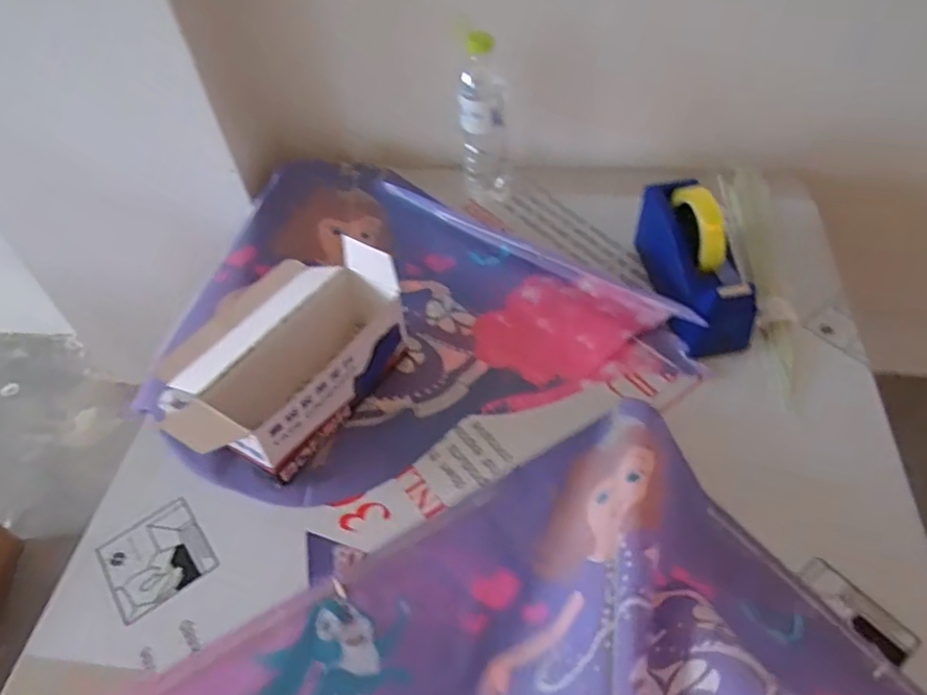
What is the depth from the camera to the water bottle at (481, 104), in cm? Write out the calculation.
Edge pixels: (478, 30), (486, 200)
Real span across the view ≈ 22.7 cm
Span in the image = √((486 - 478)² + (200 - 30)²) = 170 px
Focal length ≈ 650 px
Depth = focal length · real span / span in the image = 650 · 22.7 / 170 = 86.8 cm
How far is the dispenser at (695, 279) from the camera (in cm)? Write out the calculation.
Edge pixels: (659, 183), (730, 353)
Real span across the view ≈ 21.1 cm
Span in the image = √((730 - 659)² + (353 - 183)²) = 184 px
Depth = focal length · real span / span in the image = 650 · 21.1 / 184 = 74.5 cm
